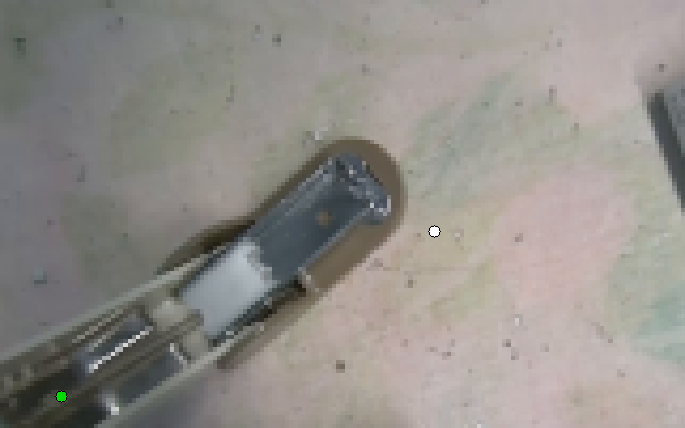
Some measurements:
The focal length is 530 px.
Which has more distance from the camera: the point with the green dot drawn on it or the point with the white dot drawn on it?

point with the white dot drawn on it

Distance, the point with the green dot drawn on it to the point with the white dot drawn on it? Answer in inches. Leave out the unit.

3.6

